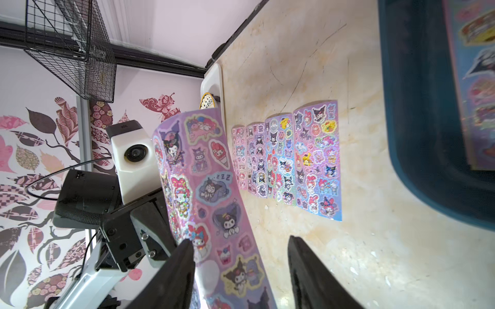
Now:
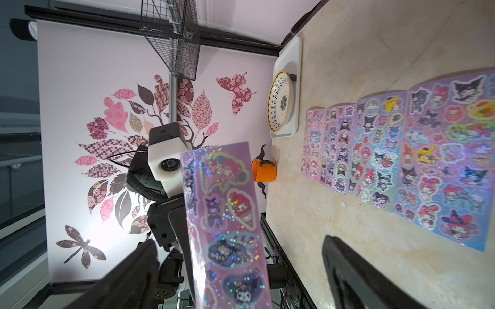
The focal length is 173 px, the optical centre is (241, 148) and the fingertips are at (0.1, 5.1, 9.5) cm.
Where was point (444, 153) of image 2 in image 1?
[315, 157]
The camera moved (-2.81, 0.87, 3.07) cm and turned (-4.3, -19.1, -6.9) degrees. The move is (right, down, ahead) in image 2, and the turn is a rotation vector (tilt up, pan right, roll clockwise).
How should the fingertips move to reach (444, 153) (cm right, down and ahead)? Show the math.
In image 1: (315, 157)
Lens distortion: small
Corrected for the turn = (315, 157) rotated by (4.3, 19.1, 6.9) degrees = (396, 159)
Parallax in x = 396 - 444 = -48 px
Pixels from centre = 396 - 241 = 155 px
Depth = (focal length × move right - pixels from centre × move ahead) / parallax = (173 × (-2.81) - 155 × 3.07) / (-48) = (-486.13 - 475.85) / (-48) = -961.98 / (-48) = 20.0 cm
Right of the camera = (x - centre x) × depth / focal length = (444 - 241) × 20.0 / 173 = 23.5 cm
Down from the camera = (y - centre y) × depth / focal length = (153 - 148) × 20.0 / 173 = 0.6 cm
Offset = (right, down, depth) - fingertips = (23.5, 0.6, 20.0) - (0.1, 5.1, 9.5) = (23.4, -4.5, 10.5) cm
Is that point where the fingertips would close? no
